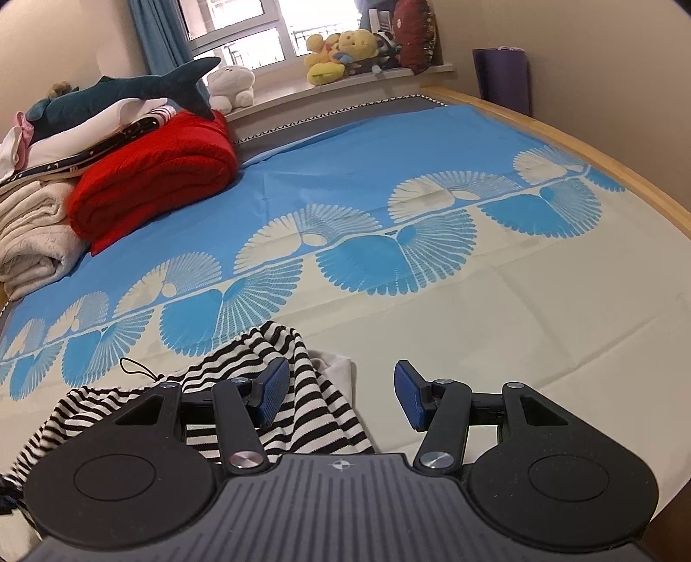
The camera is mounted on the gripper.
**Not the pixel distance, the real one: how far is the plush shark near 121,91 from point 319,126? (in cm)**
75.4 centimeters

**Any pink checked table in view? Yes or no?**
no

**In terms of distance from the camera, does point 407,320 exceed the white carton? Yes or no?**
not in frame

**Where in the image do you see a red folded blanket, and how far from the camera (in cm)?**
151,177, 76.1 centimeters

